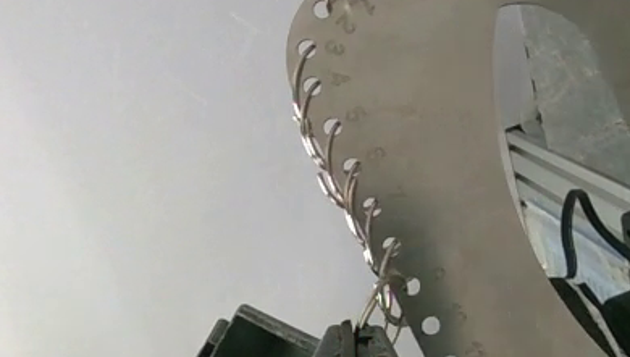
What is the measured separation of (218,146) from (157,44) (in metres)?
0.098

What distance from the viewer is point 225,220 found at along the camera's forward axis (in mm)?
654

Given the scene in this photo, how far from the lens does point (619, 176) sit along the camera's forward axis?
468 mm

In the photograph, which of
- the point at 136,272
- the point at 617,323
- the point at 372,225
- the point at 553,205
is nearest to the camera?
the point at 372,225

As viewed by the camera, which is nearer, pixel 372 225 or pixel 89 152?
pixel 372 225

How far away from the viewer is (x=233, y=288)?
0.670 meters

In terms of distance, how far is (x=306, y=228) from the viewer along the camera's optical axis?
666 millimetres

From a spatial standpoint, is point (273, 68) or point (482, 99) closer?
point (482, 99)

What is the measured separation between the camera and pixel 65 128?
61.5 cm

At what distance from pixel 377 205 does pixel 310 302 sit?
1.778ft

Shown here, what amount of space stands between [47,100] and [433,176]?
519 mm

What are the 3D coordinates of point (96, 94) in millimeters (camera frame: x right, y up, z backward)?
(-182, 68, -611)

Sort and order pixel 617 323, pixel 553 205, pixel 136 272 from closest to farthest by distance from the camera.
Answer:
1. pixel 617 323
2. pixel 553 205
3. pixel 136 272

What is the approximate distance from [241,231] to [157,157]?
0.101 m

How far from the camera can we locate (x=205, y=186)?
2.110ft

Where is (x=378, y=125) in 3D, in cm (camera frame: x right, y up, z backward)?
(1.5, 1.2, -15.9)

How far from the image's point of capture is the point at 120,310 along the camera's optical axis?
0.659m

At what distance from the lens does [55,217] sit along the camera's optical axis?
631 mm

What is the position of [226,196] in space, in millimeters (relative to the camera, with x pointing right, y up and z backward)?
(-79, -18, -648)

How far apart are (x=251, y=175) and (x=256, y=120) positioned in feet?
0.164

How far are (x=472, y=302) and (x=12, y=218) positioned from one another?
1.842 feet

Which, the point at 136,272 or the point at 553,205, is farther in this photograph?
the point at 136,272

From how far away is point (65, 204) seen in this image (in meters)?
0.630
